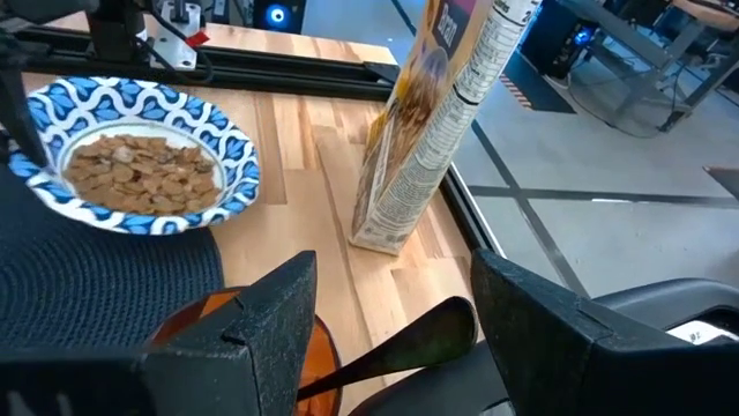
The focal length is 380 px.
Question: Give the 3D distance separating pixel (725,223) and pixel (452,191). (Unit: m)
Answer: approx. 2.791 m

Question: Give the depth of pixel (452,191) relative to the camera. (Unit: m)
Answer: approx. 0.442 m

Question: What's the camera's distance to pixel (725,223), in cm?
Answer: approx. 227.8 cm

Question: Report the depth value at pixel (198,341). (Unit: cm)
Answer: approx. 6.0 cm

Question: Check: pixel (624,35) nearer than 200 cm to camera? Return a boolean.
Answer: false

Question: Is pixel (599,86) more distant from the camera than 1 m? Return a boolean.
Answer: true

